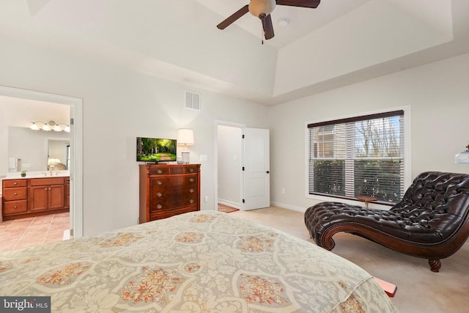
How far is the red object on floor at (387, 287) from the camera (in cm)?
131.7
